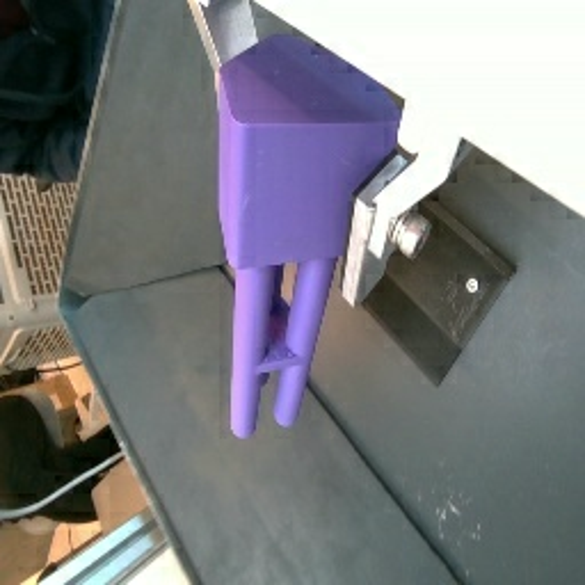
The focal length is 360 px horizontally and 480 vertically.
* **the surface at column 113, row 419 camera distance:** 45.6 cm
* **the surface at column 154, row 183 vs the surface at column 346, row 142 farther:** the surface at column 154, row 183
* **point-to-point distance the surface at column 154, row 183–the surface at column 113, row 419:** 23.7 cm
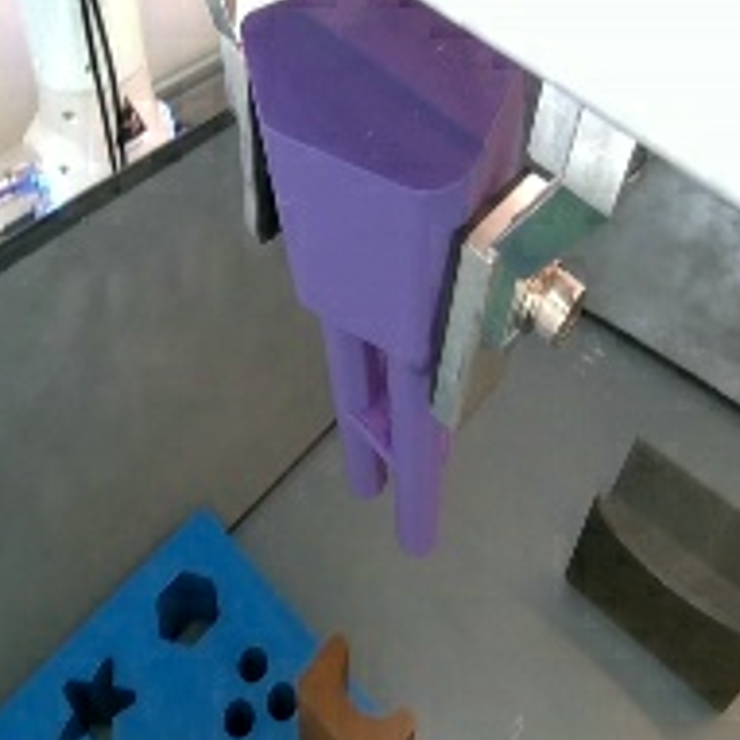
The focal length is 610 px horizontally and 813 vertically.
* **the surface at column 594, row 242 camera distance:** 64.1 cm
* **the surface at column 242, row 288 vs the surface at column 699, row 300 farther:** the surface at column 699, row 300
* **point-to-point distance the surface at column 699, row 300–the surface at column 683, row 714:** 30.1 cm
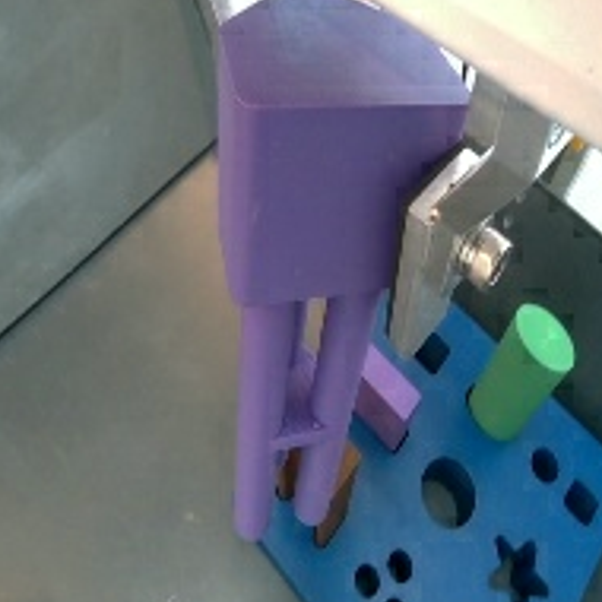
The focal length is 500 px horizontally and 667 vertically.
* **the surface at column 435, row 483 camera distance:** 43.0 cm
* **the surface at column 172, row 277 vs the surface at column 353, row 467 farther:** the surface at column 172, row 277
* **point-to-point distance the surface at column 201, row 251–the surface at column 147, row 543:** 22.8 cm
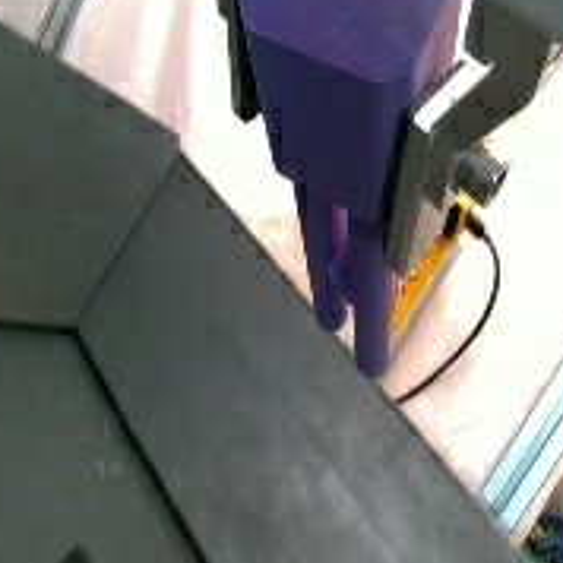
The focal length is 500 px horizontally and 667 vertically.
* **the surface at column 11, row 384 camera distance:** 41.0 cm
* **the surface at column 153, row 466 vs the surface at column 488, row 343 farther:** the surface at column 488, row 343
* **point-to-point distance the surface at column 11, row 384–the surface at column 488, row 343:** 45.9 cm
